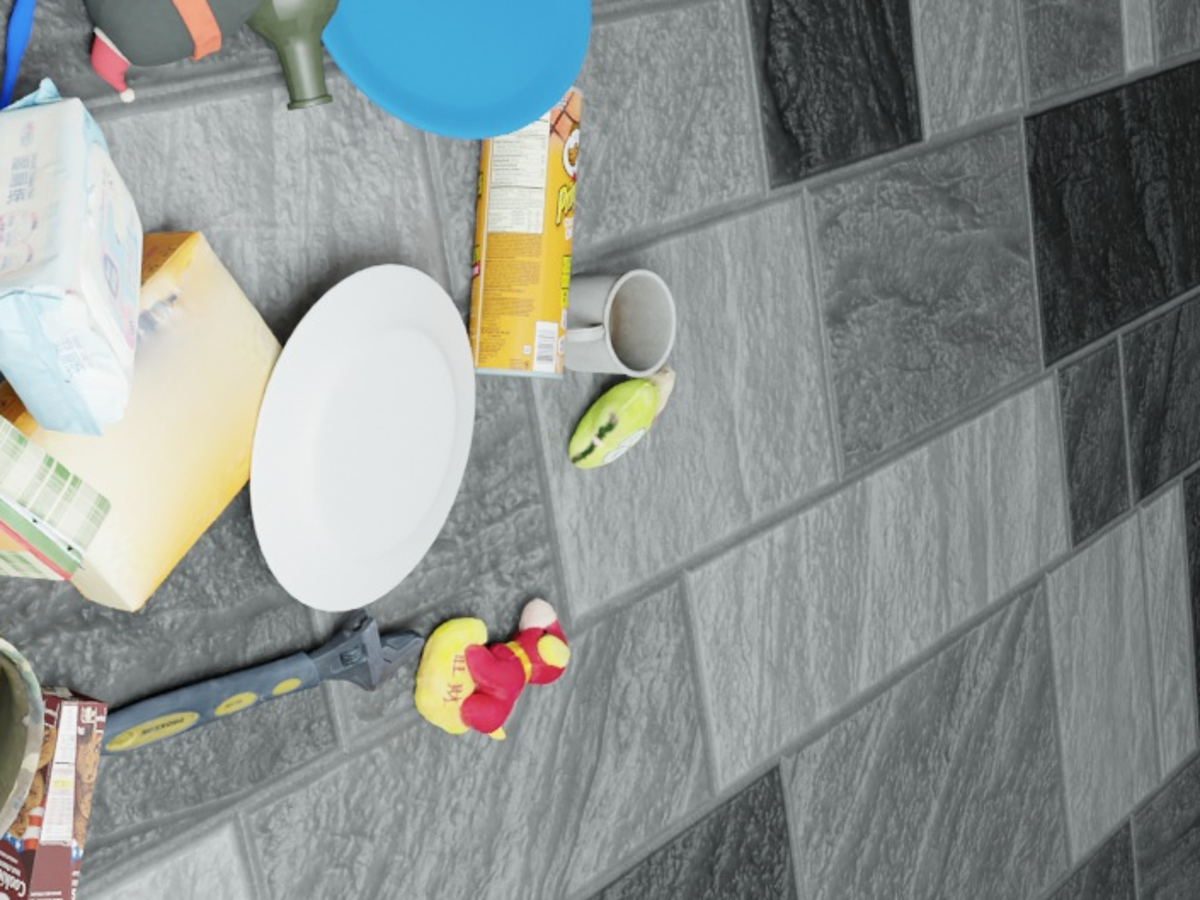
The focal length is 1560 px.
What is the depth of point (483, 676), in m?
1.164
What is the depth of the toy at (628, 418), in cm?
126.3
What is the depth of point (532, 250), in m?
1.137
